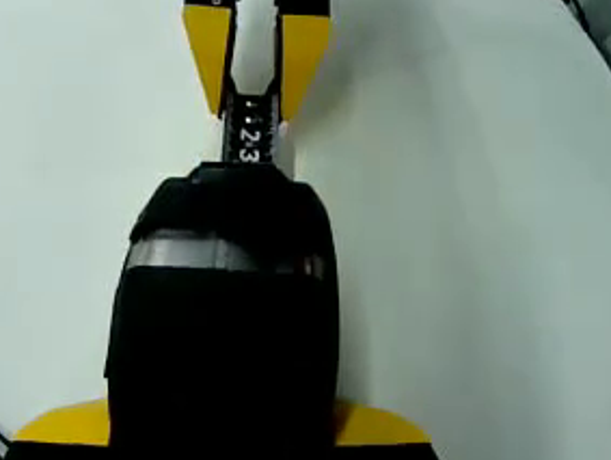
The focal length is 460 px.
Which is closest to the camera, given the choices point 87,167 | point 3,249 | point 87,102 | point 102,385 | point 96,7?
point 102,385

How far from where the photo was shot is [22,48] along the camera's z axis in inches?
10.14

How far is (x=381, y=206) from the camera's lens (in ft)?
0.675

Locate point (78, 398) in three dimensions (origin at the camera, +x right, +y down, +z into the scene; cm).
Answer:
(-8.3, 6.5, 14.8)

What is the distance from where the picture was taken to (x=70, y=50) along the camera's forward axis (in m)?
0.255

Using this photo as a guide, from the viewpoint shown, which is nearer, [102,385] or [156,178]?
[102,385]

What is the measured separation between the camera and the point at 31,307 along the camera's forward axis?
0.164 metres

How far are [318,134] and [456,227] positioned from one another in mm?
82

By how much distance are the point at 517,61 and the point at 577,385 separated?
0.214 m

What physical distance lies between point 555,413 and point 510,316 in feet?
0.156

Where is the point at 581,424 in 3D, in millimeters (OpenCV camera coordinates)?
(120, 82, 156)

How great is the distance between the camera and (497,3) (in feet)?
1.054

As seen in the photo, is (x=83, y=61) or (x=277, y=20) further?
(x=83, y=61)

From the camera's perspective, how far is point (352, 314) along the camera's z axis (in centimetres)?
17.7

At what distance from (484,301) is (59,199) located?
0.649 feet

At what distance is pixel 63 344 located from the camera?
0.158 meters

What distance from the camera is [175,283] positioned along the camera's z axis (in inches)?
3.31

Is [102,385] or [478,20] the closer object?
[102,385]

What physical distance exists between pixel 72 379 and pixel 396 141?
7.28 inches

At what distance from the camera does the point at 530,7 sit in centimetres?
32.5

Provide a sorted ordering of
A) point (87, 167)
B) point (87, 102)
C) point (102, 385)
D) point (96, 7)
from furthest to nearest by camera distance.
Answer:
point (96, 7) → point (87, 102) → point (87, 167) → point (102, 385)

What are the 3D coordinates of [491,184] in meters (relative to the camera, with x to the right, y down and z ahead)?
(0.094, -0.022, 0.218)

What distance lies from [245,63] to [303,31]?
0.079 meters
